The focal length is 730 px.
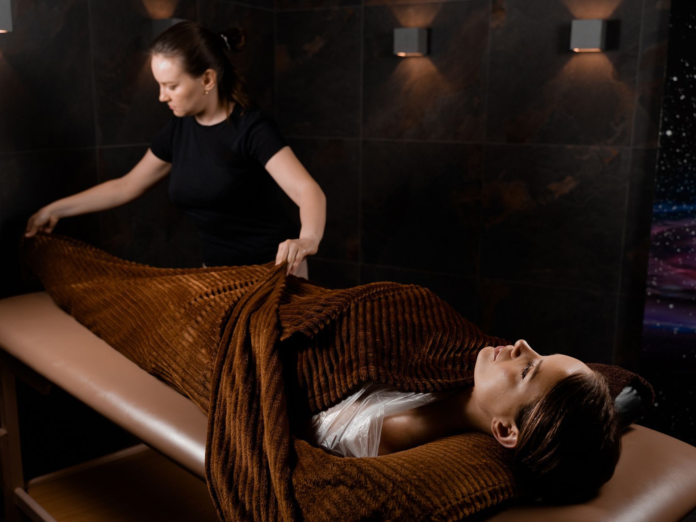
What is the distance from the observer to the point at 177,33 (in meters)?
2.19

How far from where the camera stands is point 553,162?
3.10m

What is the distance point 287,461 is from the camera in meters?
1.24

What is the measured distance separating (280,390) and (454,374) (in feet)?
1.27

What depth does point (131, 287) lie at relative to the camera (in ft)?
6.58

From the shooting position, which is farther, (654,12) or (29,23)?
(654,12)

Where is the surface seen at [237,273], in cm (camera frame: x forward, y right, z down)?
(198, -30, 3)

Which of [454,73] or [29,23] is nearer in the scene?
[29,23]

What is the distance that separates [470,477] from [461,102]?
2.32 m

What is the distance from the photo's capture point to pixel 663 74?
2.83m

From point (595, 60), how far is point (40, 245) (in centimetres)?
220

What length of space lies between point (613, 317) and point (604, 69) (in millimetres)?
1007

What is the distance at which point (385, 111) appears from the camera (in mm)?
3476

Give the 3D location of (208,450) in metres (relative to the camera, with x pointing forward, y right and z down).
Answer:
(1.35, -0.26, 0.35)

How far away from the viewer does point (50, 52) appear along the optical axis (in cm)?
244

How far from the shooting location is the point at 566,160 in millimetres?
3075

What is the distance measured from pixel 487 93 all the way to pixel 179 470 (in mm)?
2014

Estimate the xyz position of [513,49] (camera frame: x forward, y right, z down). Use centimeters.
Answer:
(310, 70, -89)

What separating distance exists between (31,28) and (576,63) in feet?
6.74

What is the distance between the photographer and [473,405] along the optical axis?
1454mm

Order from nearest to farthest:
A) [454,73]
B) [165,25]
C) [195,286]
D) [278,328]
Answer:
1. [278,328]
2. [195,286]
3. [165,25]
4. [454,73]

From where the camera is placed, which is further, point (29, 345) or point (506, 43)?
point (506, 43)

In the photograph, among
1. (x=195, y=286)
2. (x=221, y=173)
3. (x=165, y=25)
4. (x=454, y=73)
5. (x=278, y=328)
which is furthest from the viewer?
(x=454, y=73)
